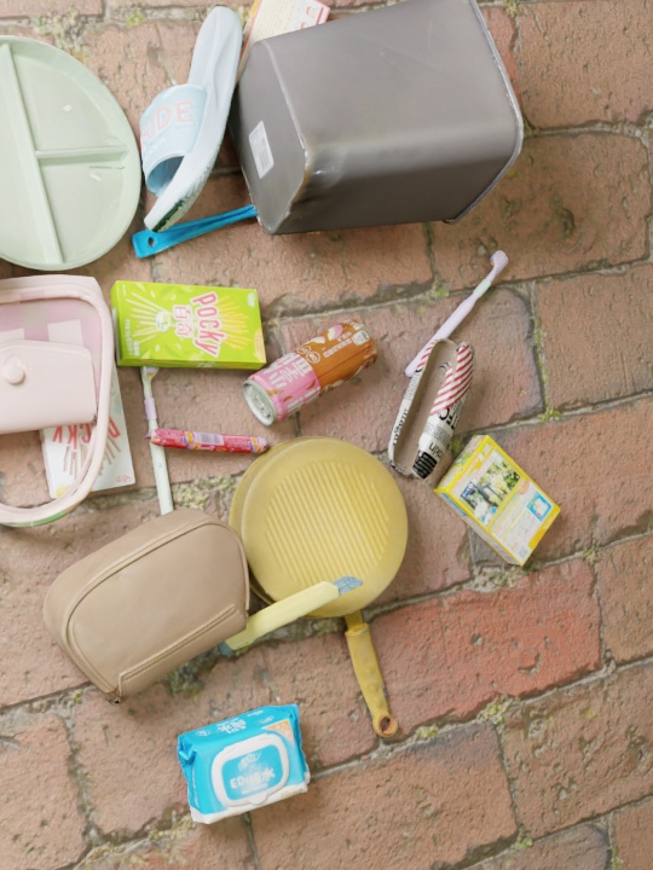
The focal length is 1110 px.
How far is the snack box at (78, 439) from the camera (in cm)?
110.8
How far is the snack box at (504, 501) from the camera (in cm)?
129.4
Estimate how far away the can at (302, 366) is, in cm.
118.6
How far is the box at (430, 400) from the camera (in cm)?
125.1
